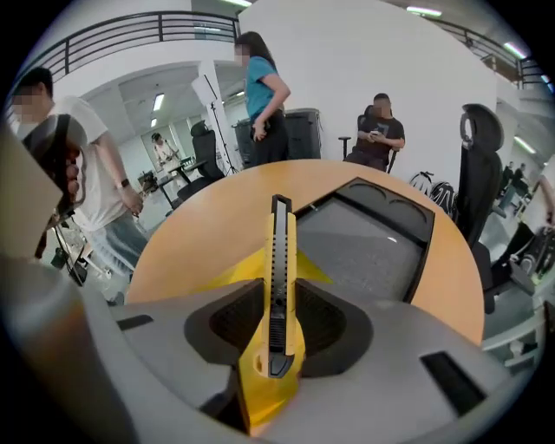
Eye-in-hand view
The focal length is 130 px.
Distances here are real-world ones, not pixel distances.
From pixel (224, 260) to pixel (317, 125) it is 1.98 metres.
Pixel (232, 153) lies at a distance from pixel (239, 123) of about 0.63 metres.
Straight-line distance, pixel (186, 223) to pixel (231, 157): 2.36 metres.
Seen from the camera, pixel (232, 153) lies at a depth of 2.36 metres.
